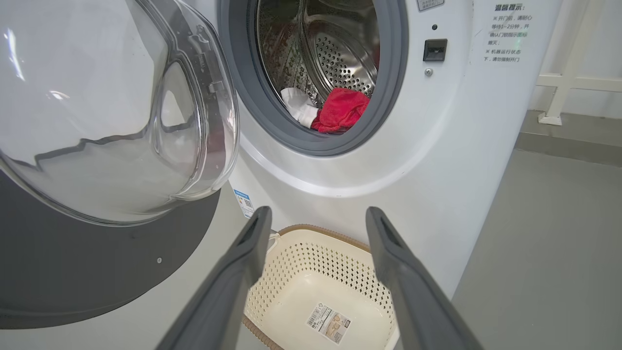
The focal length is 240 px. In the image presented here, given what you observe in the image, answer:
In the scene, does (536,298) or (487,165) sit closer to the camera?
(487,165)

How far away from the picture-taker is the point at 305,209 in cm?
53.6

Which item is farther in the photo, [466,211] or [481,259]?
[481,259]

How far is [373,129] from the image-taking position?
351 millimetres

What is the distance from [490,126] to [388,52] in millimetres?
140

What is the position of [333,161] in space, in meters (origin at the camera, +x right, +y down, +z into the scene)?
(0.041, -0.025, 0.438)

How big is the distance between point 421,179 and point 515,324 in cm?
36.2

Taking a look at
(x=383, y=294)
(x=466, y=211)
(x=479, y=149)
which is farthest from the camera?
(x=383, y=294)

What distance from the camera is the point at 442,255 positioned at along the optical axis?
38.1 cm

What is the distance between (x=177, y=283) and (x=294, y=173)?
0.428 meters

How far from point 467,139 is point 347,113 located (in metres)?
0.220

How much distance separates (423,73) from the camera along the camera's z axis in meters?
0.274

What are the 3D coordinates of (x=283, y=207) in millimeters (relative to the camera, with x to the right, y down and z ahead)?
(-69, 80, 588)

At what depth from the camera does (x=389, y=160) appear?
1.187 ft

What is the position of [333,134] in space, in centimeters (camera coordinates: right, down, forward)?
(4.5, -8.1, 47.3)

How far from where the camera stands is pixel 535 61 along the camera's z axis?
7.89 inches

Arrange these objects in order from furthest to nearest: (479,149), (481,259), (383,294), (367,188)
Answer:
1. (481,259)
2. (383,294)
3. (367,188)
4. (479,149)

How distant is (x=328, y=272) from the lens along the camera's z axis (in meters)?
0.557

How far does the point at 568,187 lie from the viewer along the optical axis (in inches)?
26.29

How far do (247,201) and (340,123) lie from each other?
379 millimetres

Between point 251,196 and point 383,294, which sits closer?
point 383,294

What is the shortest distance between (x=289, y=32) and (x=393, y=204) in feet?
1.698

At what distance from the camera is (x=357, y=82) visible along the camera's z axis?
0.679m
